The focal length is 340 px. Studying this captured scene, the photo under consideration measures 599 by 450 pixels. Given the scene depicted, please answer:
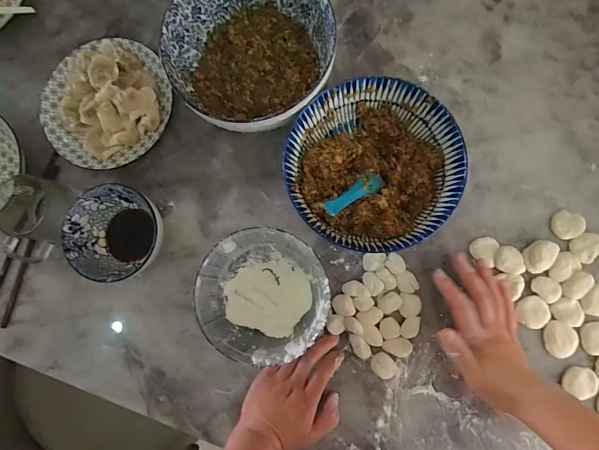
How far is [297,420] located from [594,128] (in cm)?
55.1

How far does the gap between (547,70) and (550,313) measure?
335mm

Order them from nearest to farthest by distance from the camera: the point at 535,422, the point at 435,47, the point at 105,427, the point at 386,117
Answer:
the point at 535,422, the point at 386,117, the point at 435,47, the point at 105,427

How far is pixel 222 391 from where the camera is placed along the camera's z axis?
459mm

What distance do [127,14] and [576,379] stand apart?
0.827m

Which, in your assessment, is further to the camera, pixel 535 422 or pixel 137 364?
pixel 137 364

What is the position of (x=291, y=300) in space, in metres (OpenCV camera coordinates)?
(-0.011, 0.102, 0.454)

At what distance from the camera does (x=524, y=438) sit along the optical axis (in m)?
0.423

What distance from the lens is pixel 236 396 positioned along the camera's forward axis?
0.456 metres

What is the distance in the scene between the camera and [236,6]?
469 millimetres

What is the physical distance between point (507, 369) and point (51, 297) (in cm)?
60.4

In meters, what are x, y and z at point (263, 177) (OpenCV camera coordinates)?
(-0.052, -0.069, 0.487)

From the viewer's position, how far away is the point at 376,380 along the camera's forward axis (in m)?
0.444

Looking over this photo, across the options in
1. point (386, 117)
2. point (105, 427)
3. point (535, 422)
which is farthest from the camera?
point (105, 427)

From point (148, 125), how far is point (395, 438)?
1.771ft

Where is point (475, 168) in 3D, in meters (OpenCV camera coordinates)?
(0.241, -0.078, 0.461)

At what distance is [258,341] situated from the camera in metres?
0.417

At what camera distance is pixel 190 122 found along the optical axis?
1.669 feet

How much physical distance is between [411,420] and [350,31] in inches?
21.68

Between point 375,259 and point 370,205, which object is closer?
point 370,205

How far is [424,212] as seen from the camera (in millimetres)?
417

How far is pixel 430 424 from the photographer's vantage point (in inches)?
17.04
